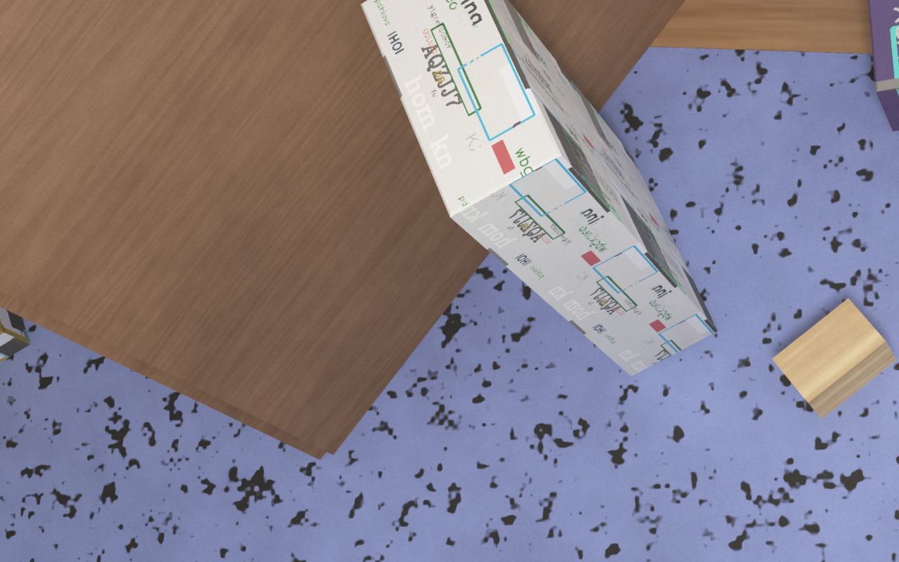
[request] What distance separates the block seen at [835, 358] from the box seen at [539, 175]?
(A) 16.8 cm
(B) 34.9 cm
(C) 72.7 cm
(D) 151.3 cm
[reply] A
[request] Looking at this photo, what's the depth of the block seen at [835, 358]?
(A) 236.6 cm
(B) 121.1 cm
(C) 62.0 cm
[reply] C
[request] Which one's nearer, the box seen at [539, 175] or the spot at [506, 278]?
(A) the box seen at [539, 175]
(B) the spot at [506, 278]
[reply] A
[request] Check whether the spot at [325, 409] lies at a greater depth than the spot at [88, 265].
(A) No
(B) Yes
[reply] B
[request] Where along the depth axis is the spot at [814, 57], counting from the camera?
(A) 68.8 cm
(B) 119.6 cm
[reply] A
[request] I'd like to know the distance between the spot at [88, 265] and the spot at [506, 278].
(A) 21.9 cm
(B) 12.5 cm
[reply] A
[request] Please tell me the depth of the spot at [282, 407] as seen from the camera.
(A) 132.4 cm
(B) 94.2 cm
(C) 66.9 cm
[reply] C
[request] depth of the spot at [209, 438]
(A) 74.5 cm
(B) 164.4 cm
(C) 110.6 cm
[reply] A
